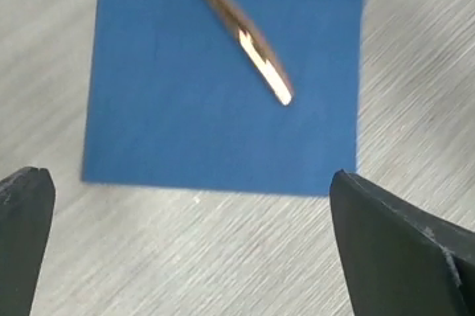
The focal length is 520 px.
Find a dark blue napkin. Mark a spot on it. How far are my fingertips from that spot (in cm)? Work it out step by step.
Where the fingertips would meet: at (190, 181), depth ≈ 14.9 cm
Dark blue napkin: at (184, 115), depth ≈ 35.7 cm
Forward = object depth - fingertip depth = 35.7 - 14.9 = 20.8 cm
Right of the fingertips ≈ -0.9 cm
Down from the fingertips ≈ -2.0 cm
Straight-line distance = √(forward² + right² + down²) = √(20.8² + (-0.9)² + (-2.0)²) = 20.9 cm
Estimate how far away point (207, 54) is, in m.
0.366
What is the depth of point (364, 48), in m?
0.403
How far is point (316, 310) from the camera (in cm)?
37.3
